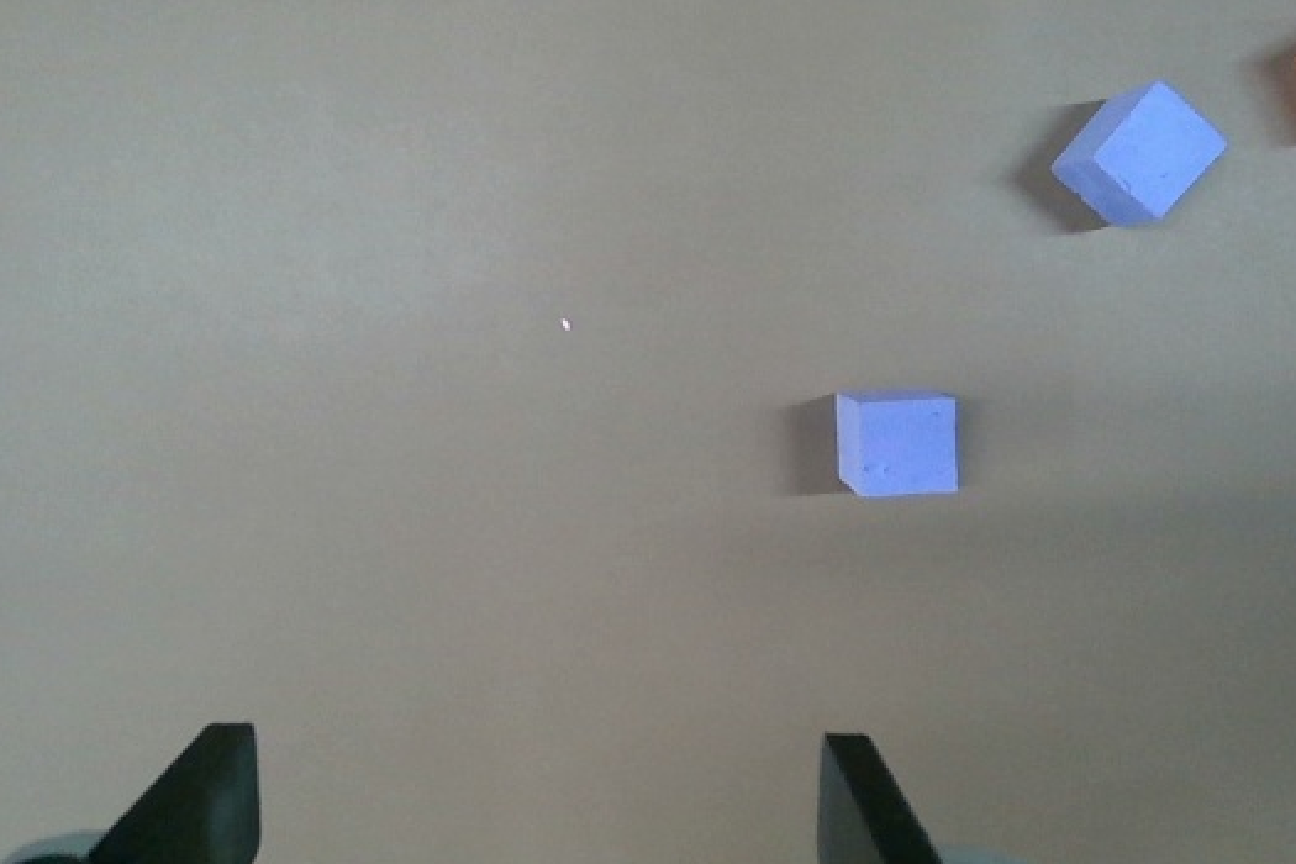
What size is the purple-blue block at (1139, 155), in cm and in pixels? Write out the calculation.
True size ≈ 7.4 cm
Edge pixels: (1095, 114), (1182, 194)
Size in pixels = √((1182 − 1095)² + (194 − 114)²) = 118 px
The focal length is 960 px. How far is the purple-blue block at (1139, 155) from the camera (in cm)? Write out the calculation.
Distance from the camera = focal length × true size ÷ size in pixels = 960 × 7.4 ÷ 118 = 60.2 cm
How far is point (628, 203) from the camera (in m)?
0.636
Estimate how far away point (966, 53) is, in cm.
62.2
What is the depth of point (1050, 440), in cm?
65.2
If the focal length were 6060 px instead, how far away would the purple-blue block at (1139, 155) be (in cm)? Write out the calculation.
Distance from the camera = focal length × true size ÷ size in pixels = 6060 × 7.4 ÷ 118 = 380.0 cm
